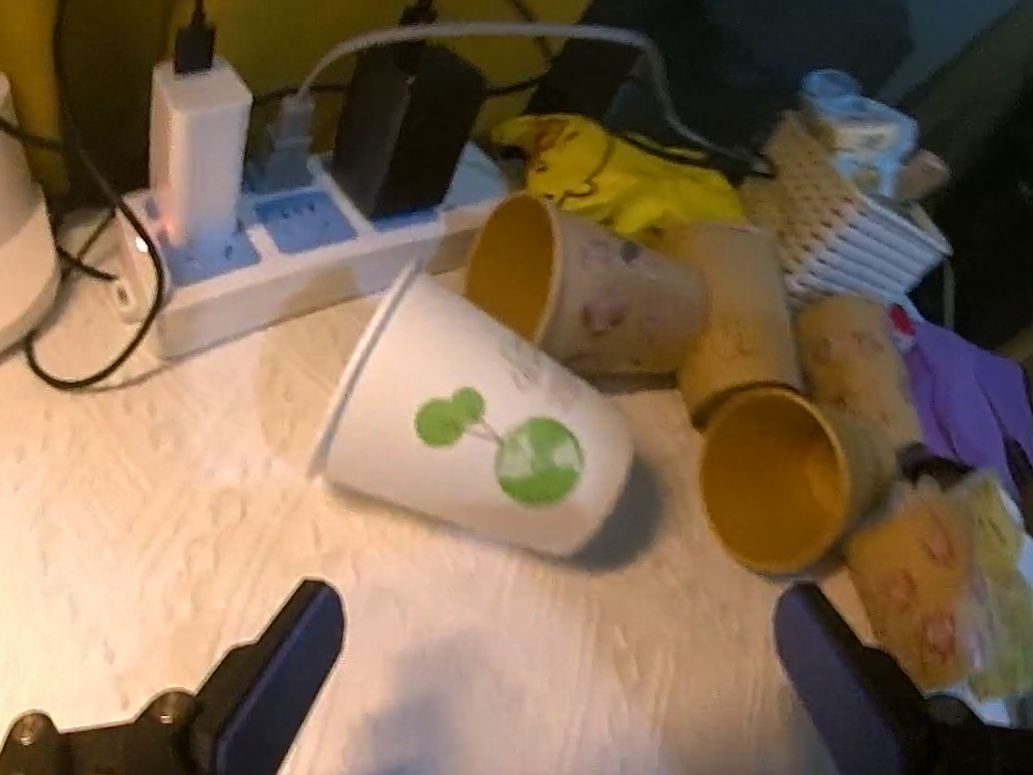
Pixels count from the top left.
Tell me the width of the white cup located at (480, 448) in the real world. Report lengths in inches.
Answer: 2 inches
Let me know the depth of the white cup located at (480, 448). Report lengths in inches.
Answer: 6 inches
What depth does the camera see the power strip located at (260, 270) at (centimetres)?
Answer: 18 centimetres
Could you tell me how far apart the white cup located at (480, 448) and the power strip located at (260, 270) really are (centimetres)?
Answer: 11 centimetres
